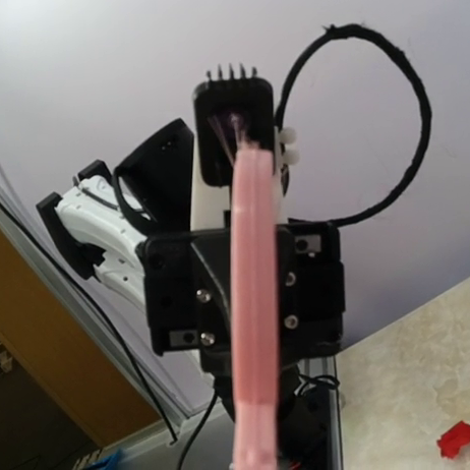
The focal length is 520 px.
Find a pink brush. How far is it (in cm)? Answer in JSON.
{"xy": [254, 314], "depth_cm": 11.3}
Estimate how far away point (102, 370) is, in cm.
134.5
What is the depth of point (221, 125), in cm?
22.8
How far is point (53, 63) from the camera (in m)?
0.660
